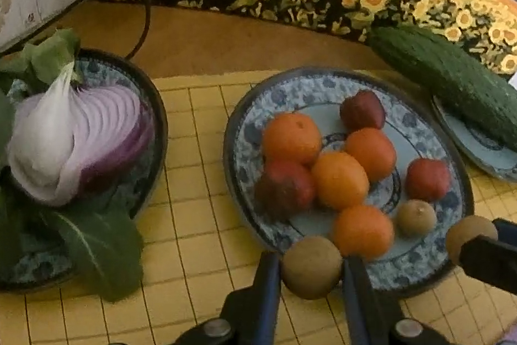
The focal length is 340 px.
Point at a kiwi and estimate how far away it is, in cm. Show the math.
Pixel: (311, 267)
Edges: (290, 290), (333, 244)
Apparent size = sqrt((333 - 290)**2 + (290 - 244)**2) = 63 px
Physical size ~ 2.2 cm
Depth = focal length * physical size / apparent size = 340 * 2.2 / 63 = 11.9 cm
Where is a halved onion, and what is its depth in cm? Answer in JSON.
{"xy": [79, 148], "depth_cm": 12.4}
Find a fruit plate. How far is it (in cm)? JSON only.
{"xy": [449, 181], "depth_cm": 21.4}
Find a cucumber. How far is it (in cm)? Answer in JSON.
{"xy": [476, 98], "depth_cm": 25.8}
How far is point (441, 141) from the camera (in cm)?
25.2
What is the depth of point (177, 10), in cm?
28.6
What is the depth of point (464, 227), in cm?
14.2
